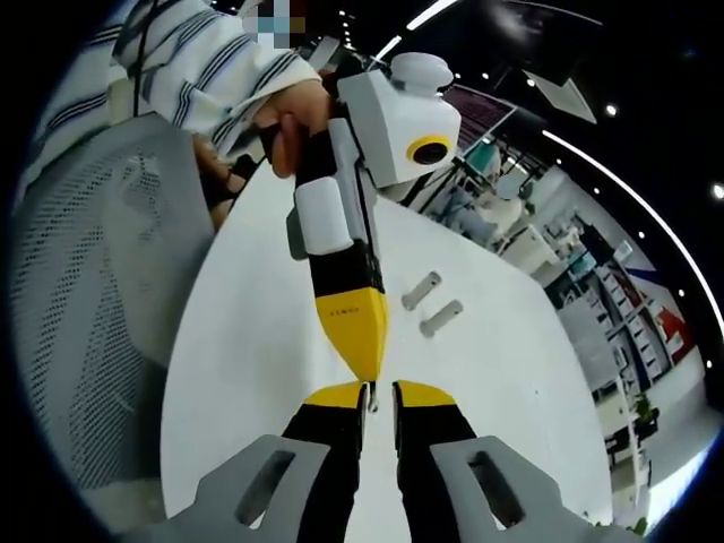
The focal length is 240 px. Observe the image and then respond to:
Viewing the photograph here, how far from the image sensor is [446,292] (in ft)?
1.412

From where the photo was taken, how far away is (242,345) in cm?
18.9

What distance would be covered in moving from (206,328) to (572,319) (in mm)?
1240

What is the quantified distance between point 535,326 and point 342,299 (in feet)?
2.335

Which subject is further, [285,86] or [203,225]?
[203,225]

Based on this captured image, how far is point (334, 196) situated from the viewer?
9.2cm

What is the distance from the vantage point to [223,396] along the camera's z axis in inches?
5.91

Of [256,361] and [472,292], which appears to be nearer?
[256,361]

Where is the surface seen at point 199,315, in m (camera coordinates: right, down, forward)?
(-0.164, 0.036, 0.181)

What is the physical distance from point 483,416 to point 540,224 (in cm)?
559.2

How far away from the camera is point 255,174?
36.1 centimetres

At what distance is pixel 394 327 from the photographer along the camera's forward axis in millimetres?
304

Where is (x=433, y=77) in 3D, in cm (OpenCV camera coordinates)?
(3.4, -11.5, 9.9)

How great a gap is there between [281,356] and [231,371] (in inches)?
2.00

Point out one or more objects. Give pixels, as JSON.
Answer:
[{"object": "striped sleeve", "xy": [205, 62]}]

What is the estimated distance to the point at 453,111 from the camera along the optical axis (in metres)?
0.109

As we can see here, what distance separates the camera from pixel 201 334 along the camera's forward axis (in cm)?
17.1

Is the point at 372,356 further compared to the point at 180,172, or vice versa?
the point at 180,172
